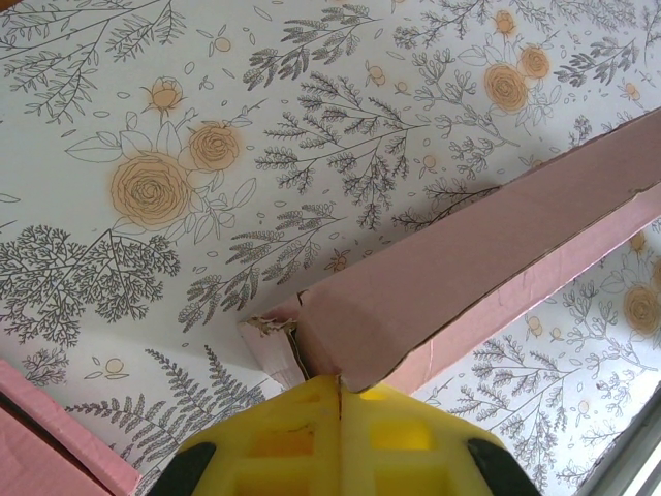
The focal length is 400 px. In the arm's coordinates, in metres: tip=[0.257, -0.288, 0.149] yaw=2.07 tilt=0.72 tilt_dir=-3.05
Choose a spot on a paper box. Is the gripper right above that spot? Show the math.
Paper box: pixel (52, 457)
Going straight down, the gripper lands at: (263, 362)
Error right in the picture ≈ -0.086 m
Error up in the picture ≈ -0.032 m
Picture right, in the arm's axes = (cos(yaw), sin(yaw)) = (cos(2.07), sin(2.07)) = (-0.479, 0.878)
Picture up, in the arm's axes = (-sin(yaw), cos(yaw)) = (-0.878, -0.479)
Move = error right × picture right + error up × picture up = -0.086 × (-0.479, 0.878) + (-0.032) × (-0.878, -0.479) = (0.069, -0.060) m
Goal = tip + move = (0.257, -0.288) + (0.069, -0.060) = (0.326, -0.348) m
Length of the move = √(0.069² + (-0.060)²) = 0.091 m
Lined up (within 0.02 m)? 0.091 ≥ 0.02, so no
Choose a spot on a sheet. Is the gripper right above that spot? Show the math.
Sheet: pixel (208, 155)
Going straight down, the gripper lands at: (263, 362)
Error right in the picture ≈ -0.032 m
Error up in the picture ≈ 0.113 m
Picture right, in the arm's axes = (cos(yaw), sin(yaw)) = (cos(2.07), sin(2.07)) = (-0.479, 0.878)
Picture up, in the arm's axes = (-sin(yaw), cos(yaw)) = (-0.878, -0.479)
Move = error right × picture right + error up × picture up = -0.032 × (-0.479, 0.878) + 0.113 × (-0.878, -0.479) = (-0.084, -0.082) m
Goal = tip + move = (0.257, -0.288) + (-0.084, -0.082) = (0.173, -0.370) m
Length of the move = √((-0.084)² + (-0.082)²) = 0.117 m
Lined up (within 0.02 m)? 0.117 ≥ 0.02, so no
